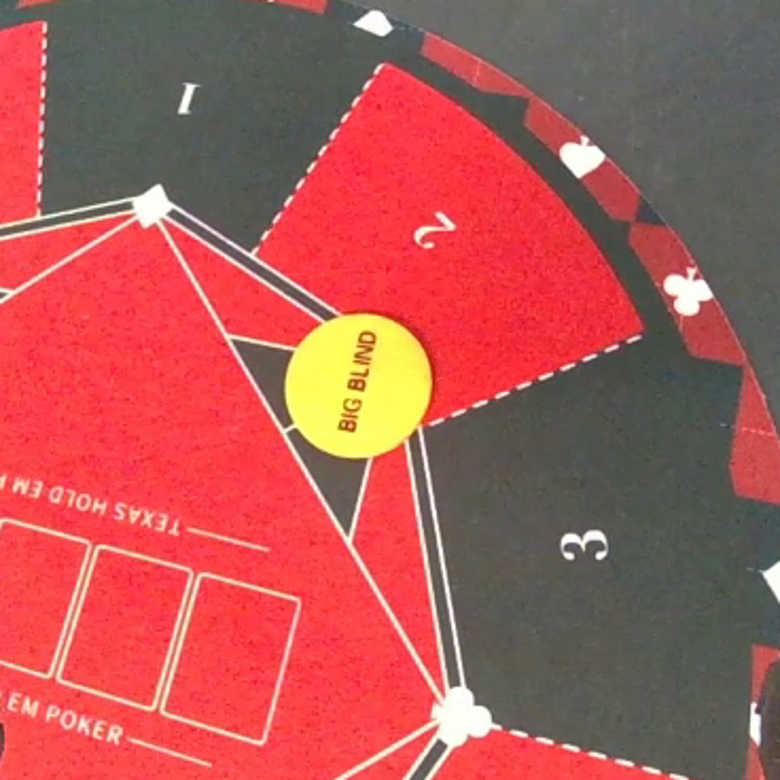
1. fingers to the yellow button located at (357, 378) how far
Roughly 0.183 m.
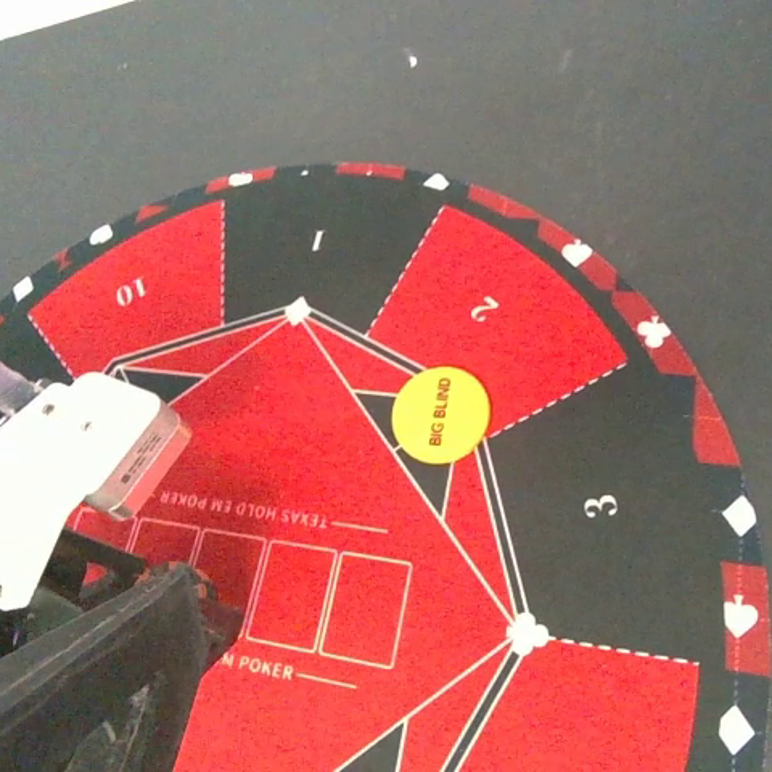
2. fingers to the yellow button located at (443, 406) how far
Roughly 0.215 m.
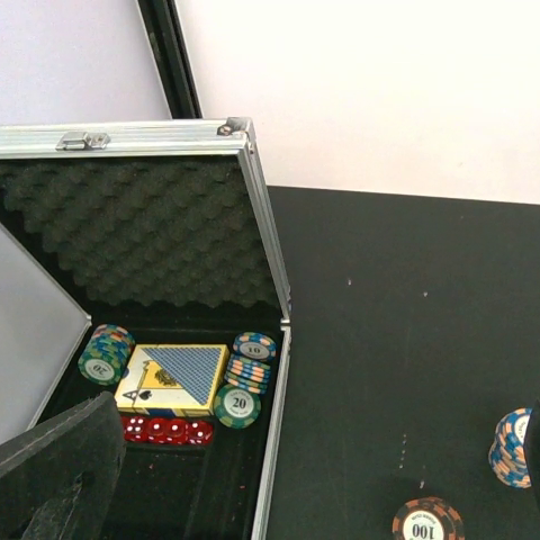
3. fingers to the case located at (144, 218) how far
Roughly 0.279 m.
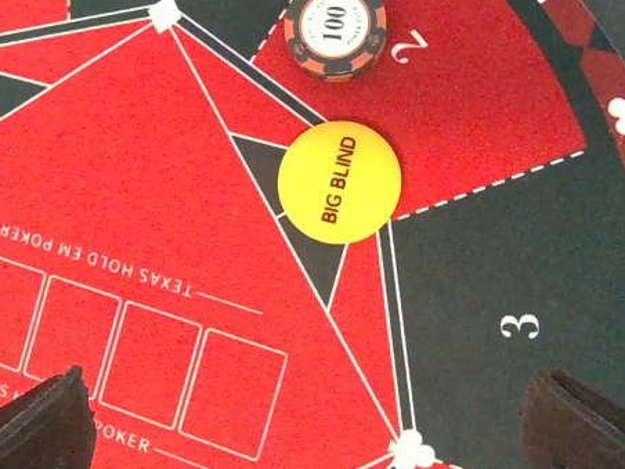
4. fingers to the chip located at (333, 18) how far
Roughly 0.159 m.
